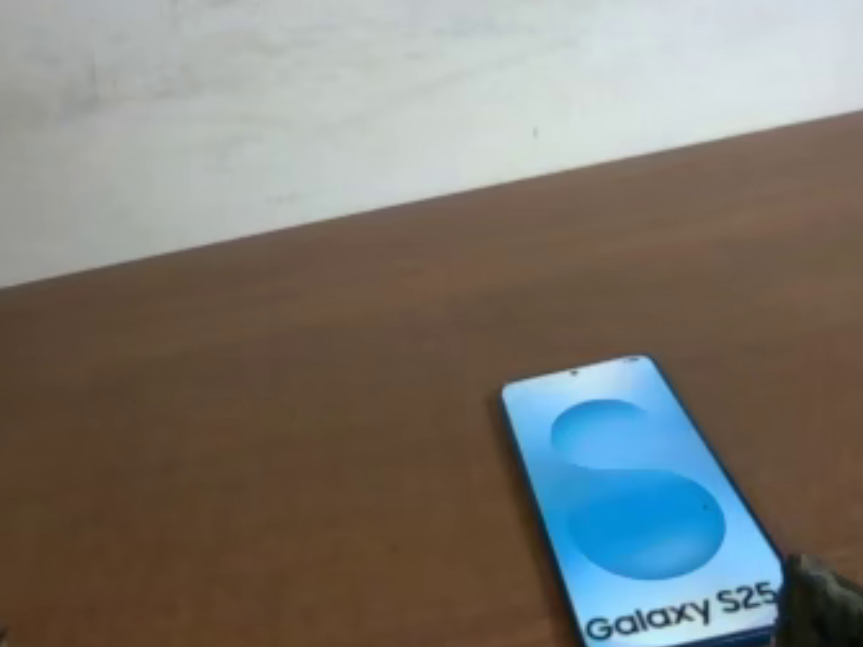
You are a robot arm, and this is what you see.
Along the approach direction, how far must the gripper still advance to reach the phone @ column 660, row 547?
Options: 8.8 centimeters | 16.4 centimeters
16.4 centimeters
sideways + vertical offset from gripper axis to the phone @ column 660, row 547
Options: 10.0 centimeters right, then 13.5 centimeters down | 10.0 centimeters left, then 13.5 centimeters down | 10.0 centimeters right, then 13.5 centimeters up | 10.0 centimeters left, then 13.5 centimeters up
10.0 centimeters right, then 13.5 centimeters down
